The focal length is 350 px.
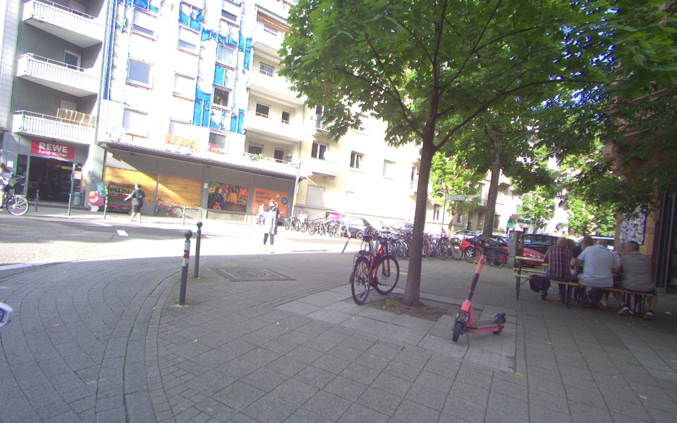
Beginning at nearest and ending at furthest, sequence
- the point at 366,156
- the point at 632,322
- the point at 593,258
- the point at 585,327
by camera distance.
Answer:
the point at 585,327 → the point at 632,322 → the point at 593,258 → the point at 366,156

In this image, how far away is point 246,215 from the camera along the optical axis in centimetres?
2446

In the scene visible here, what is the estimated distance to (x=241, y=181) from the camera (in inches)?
948

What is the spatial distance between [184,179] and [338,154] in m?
12.3

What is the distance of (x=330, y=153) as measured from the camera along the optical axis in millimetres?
28561

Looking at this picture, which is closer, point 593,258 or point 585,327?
point 585,327

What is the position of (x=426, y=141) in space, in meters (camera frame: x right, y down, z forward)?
(1.26, -1.11, 5.06)

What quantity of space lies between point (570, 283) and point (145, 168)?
21454 mm

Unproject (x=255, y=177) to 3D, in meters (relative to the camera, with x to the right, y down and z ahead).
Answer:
(-5.96, -2.93, 24.67)

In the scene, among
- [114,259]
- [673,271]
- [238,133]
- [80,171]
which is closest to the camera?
[114,259]

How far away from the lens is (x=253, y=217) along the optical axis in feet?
81.3

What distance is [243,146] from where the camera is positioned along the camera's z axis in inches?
948

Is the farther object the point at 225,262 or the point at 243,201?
the point at 243,201

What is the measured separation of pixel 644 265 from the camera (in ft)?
20.6

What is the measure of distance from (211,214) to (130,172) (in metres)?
5.14

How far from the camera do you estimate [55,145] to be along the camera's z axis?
61.7 ft

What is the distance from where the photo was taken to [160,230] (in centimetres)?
1373

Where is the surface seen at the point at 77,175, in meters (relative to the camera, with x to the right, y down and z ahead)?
(-14.70, -2.48, 19.43)

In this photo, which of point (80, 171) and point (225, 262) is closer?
point (225, 262)

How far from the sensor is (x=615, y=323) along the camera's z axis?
578 centimetres

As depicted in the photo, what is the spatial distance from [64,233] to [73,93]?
1426cm

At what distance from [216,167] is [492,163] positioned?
16.9m

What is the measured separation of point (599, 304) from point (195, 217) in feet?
69.9
